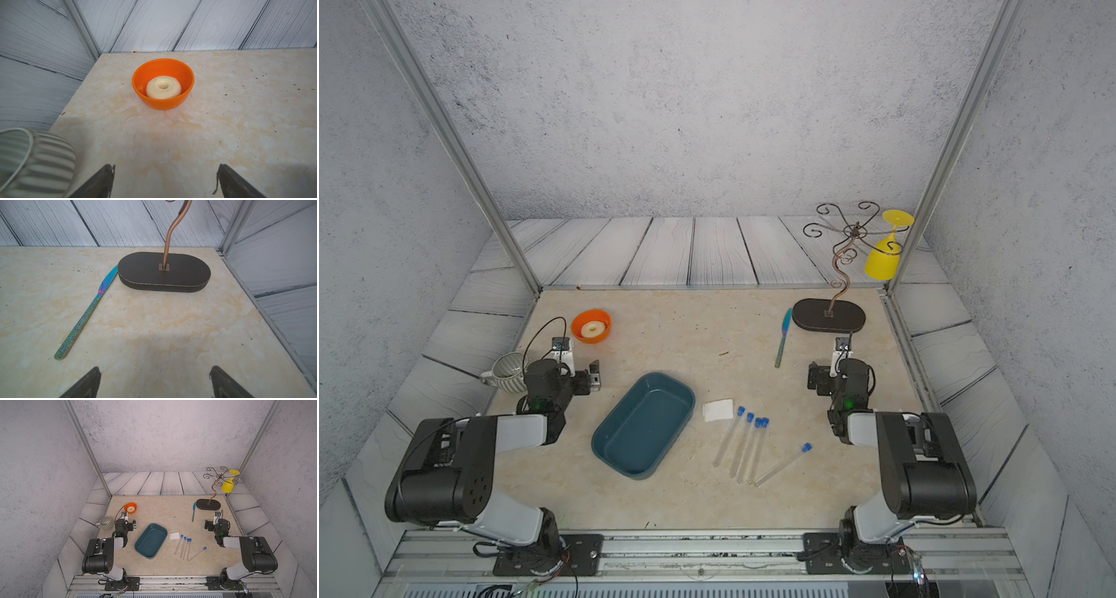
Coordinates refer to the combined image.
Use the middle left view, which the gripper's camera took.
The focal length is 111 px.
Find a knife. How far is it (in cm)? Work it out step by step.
Location: (82, 320)
Endpoints: (57, 359), (117, 268)
Apparent size = √((117 - 57)² + (359 - 268)²) = 109 px
Physical size ≈ 18.9 cm
Distance = focal length · physical size / apparent size = 111 · 18.9 / 109 = 19.2 cm
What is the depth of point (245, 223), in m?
0.33
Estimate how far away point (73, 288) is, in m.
0.23
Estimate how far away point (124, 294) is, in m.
0.22
